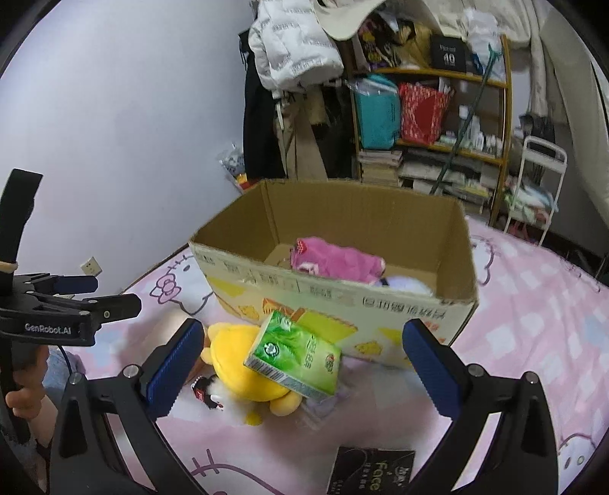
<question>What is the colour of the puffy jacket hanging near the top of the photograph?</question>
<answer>White.</answer>
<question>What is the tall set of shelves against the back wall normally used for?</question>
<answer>Storing household items.</answer>
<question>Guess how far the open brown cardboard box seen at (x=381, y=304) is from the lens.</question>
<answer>13.9 centimetres</answer>
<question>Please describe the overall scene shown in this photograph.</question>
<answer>The photograph shows an indoor room in which an open cardboard box rests on a patterned bed covering, with several items lying in front of it. Black gripper parts frame the foreground, and a person's hand is partly visible at the left. In the background, clothes hang beside a cluttered set of shelves.</answer>
